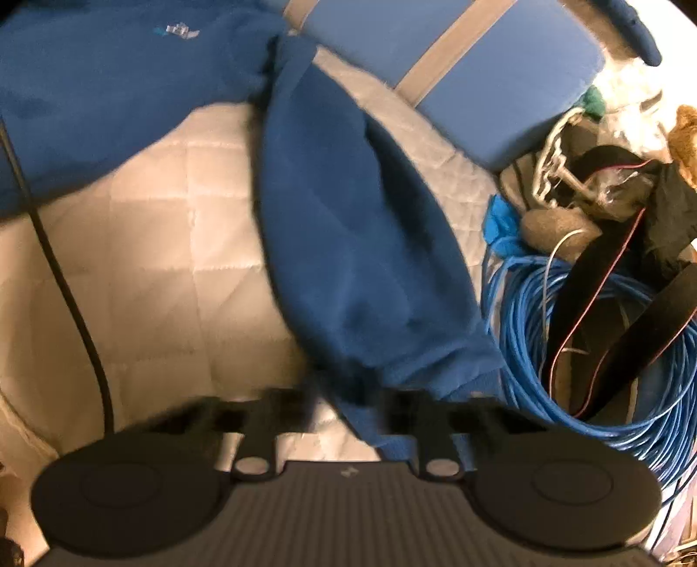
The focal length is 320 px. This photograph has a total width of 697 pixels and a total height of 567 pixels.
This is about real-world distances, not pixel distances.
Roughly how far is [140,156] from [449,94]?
39.5 cm

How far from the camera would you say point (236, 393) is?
13.8 centimetres

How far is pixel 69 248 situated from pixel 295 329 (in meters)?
0.127

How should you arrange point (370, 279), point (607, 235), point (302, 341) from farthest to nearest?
point (607, 235) > point (370, 279) > point (302, 341)

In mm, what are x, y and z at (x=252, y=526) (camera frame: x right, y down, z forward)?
(-15, 37, 40)

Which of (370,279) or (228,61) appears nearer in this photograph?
(370,279)

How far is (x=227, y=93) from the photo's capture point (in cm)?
21.3

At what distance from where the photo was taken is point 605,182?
31.2 cm

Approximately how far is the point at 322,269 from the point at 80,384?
0.135 m

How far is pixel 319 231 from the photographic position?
183mm

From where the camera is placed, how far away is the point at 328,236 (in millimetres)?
185

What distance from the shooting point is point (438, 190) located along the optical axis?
1.083 feet

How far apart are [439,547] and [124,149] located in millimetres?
223

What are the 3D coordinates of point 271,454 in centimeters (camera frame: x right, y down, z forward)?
(-1.6, 3.3, 6.1)

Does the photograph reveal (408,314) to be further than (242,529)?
Yes

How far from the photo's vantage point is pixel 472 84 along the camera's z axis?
1.174 feet

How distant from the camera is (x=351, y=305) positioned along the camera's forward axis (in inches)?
6.98
